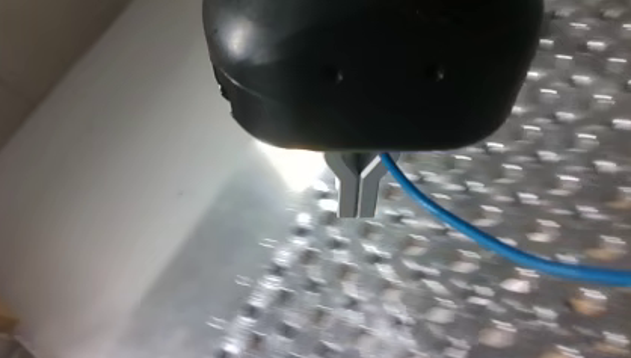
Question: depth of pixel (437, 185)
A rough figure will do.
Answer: approx. 19 cm

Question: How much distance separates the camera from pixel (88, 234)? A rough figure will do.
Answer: approx. 27 cm

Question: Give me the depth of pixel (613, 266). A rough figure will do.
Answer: approx. 15 cm

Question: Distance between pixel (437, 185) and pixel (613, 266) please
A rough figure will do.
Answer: approx. 7 cm

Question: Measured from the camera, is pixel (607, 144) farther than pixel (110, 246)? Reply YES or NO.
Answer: NO

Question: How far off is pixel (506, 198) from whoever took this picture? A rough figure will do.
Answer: approx. 17 cm

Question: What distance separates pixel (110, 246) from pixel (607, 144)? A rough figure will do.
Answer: approx. 24 cm

